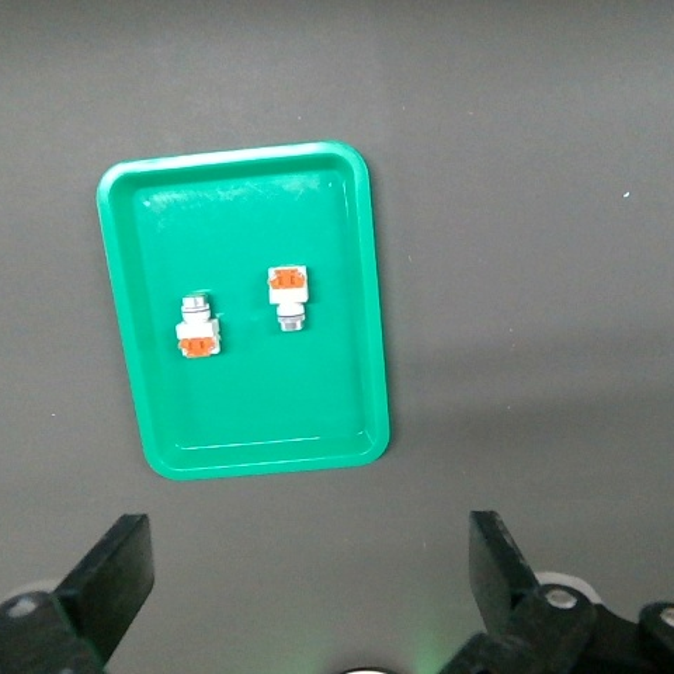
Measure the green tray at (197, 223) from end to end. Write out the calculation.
Real size ≈ 33.0 cm
Opposite edges: (229, 152), (261, 472)
Size in the image = sqrt((261 - 229)^2 + (472 - 152)^2) = 322 px
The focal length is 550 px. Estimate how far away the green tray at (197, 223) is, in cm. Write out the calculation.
Depth = focal length * real size / size in the image = 550 * 33.0 / 322 = 56.4 cm
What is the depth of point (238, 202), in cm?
55.0
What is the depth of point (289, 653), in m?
0.672
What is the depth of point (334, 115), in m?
0.532
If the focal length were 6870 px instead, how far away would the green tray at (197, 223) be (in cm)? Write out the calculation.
Depth = focal length * real size / size in the image = 6870 * 33.0 / 322 = 704.1 cm
